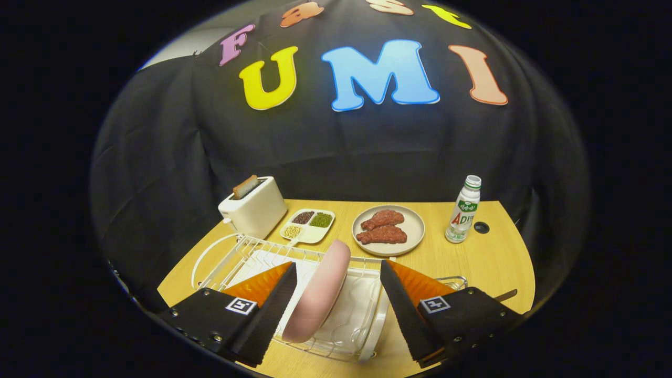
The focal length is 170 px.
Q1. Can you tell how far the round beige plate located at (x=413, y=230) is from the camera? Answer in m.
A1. I'd say 0.434 m.

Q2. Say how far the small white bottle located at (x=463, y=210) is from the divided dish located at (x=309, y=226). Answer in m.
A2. Roughly 0.435 m in a straight line.

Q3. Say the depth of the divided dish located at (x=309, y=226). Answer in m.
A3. 0.528 m or so.

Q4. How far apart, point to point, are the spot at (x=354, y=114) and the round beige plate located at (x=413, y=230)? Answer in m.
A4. roughly 0.451 m

